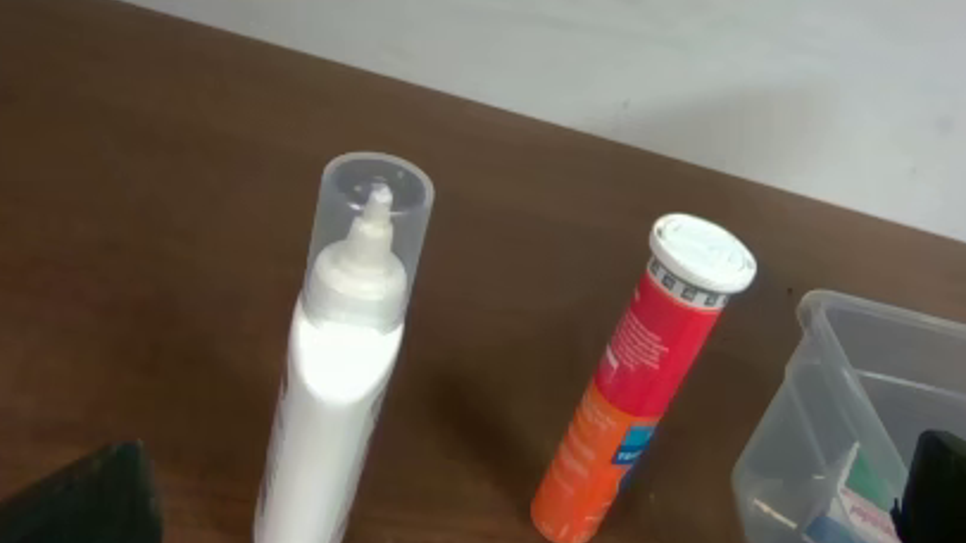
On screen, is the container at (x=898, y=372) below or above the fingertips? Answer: above
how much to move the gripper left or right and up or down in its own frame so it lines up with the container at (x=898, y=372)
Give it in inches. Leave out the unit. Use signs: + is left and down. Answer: (-6.0, 5.4)
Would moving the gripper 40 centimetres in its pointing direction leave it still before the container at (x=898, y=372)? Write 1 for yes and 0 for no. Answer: 0
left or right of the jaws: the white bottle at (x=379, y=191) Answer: left
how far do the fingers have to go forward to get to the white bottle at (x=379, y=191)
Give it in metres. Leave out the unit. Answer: 0.111
